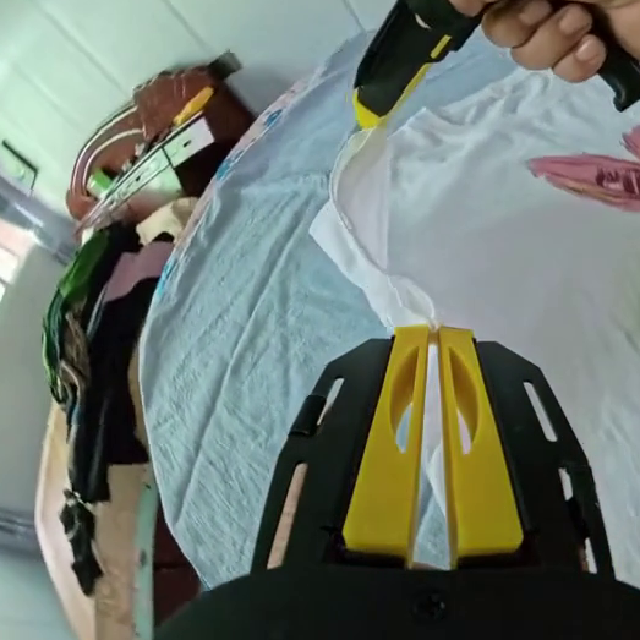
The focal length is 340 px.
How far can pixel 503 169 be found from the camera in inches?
13.67

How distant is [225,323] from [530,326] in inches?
17.55

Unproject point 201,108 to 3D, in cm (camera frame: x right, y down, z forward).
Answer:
(-61.4, -96.2, 145.2)

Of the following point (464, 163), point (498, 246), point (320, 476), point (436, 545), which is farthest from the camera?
point (464, 163)

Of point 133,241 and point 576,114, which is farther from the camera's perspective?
point 133,241

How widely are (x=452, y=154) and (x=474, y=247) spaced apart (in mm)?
168

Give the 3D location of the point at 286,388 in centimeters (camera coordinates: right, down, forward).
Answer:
(-4.1, 8.0, 41.5)

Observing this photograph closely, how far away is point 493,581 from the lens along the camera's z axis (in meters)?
0.041

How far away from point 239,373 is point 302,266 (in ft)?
0.567

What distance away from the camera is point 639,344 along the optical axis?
0.190 metres

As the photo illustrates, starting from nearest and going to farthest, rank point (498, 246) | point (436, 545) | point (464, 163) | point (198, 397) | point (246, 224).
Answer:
point (436, 545)
point (498, 246)
point (464, 163)
point (198, 397)
point (246, 224)

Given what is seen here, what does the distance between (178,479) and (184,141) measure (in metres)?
1.651

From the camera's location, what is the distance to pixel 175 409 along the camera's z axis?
1.831 feet

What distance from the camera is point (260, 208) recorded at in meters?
0.661

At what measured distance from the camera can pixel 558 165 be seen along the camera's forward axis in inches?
11.96

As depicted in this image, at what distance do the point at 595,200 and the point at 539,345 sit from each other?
17.6cm

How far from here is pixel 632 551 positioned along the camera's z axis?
0.136m

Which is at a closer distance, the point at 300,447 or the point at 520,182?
the point at 300,447

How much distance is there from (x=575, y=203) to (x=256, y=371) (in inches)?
17.05

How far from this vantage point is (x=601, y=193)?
25.9 centimetres

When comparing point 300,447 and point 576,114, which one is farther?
point 576,114

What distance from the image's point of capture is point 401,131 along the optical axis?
485 mm

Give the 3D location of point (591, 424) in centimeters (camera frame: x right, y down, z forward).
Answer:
(20.0, 8.0, 19.5)
